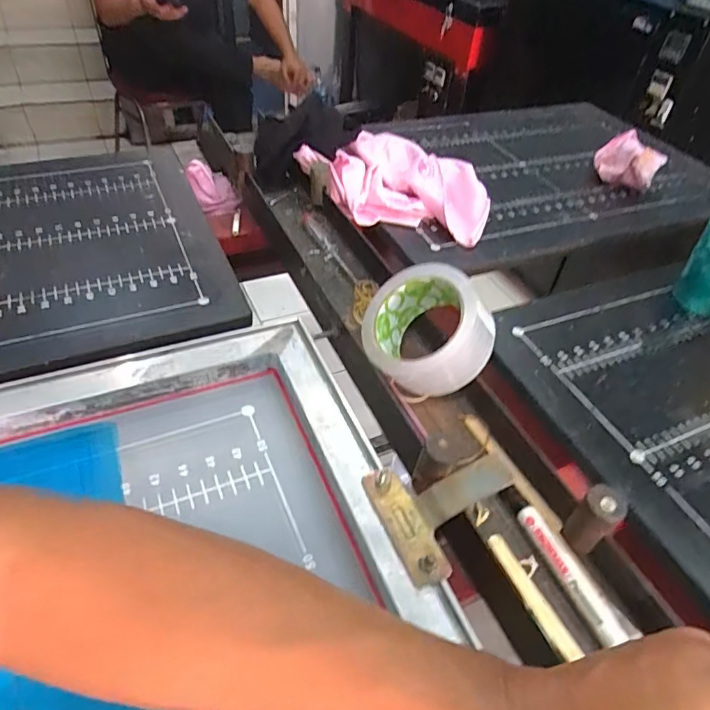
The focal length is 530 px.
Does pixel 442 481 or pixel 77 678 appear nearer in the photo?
pixel 77 678

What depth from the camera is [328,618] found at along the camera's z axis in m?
0.221

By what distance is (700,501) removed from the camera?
404 mm

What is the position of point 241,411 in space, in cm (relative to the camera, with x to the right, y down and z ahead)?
(-9.3, 4.6, 43.0)

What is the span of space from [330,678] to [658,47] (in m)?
1.678

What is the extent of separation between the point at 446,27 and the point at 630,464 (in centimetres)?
200.0

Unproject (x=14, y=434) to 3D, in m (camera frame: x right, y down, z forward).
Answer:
(-0.254, 0.060, 0.394)

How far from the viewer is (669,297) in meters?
0.595

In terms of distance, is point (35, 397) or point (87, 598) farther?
point (35, 397)

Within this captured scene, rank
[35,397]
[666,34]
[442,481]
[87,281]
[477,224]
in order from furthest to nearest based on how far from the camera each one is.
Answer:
[666,34]
[477,224]
[87,281]
[35,397]
[442,481]

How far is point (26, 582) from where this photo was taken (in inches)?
8.38

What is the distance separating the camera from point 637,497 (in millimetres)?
399

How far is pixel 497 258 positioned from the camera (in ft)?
2.064

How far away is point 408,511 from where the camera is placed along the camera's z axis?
0.343 metres

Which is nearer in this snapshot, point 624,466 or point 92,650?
point 92,650

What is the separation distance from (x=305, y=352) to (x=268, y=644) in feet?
0.885

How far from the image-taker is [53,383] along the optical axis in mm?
407

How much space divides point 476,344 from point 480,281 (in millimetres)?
244

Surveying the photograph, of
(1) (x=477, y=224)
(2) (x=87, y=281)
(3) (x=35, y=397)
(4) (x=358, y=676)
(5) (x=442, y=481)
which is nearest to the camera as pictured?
(4) (x=358, y=676)

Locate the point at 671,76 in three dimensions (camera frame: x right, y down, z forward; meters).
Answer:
(0.784, -0.690, 1.304)

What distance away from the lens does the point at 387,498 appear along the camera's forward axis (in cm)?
34.8

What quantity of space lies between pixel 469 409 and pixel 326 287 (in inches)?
8.14

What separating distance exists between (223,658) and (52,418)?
0.266 m
